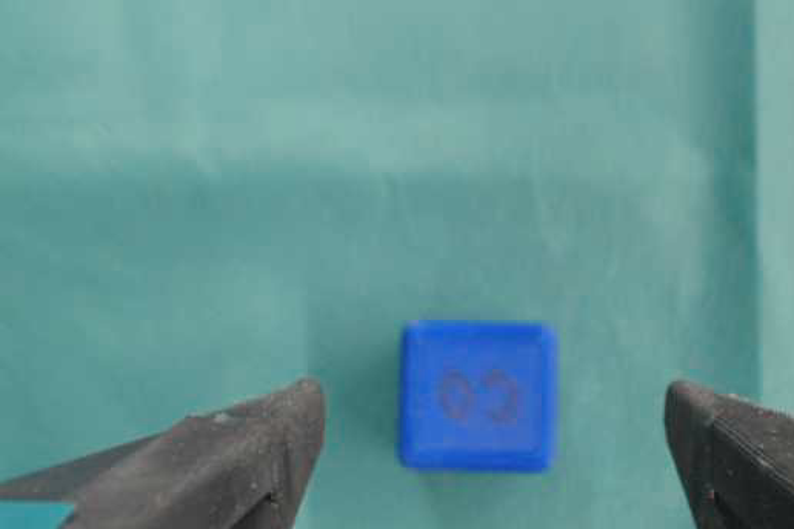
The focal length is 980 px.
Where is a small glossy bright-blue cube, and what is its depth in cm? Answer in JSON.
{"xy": [474, 394], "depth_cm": 24.5}
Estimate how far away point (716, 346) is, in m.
0.29
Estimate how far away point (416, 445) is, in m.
0.24
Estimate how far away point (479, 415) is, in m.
0.24
